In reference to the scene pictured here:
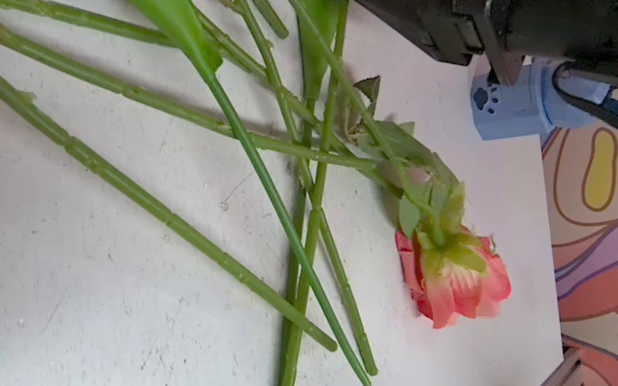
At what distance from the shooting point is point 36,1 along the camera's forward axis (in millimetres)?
162

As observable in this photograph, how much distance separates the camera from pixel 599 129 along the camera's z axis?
0.735 metres

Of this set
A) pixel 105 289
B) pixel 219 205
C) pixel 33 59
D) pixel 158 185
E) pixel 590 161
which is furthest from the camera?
pixel 590 161

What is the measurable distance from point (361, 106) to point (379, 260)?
0.109 m

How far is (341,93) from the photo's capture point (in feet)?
0.994

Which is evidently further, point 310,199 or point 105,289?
point 310,199

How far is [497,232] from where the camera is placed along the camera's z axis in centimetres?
54.7

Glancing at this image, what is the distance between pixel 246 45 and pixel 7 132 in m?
0.134

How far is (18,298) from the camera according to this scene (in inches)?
6.11

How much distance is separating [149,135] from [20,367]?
95mm

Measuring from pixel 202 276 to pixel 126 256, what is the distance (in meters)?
0.043

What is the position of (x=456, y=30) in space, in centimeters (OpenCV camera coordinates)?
(6.0, -6.6, 24.2)

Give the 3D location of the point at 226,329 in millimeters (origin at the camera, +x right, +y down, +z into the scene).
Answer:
(-39, 58, 237)

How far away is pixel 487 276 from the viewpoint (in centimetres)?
37.4

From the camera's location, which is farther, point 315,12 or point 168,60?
point 315,12

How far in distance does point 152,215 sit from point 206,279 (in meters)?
0.041

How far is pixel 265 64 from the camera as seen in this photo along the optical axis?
242mm

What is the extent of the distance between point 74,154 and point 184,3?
6.6 cm

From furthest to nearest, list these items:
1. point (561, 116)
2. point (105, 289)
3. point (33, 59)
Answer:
point (561, 116), point (105, 289), point (33, 59)

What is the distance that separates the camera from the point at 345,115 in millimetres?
310

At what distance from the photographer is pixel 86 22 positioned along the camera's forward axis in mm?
179

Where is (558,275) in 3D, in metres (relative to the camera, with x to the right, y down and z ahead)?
(0.304, 0.097, 0.770)

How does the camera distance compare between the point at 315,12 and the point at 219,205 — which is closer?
the point at 219,205
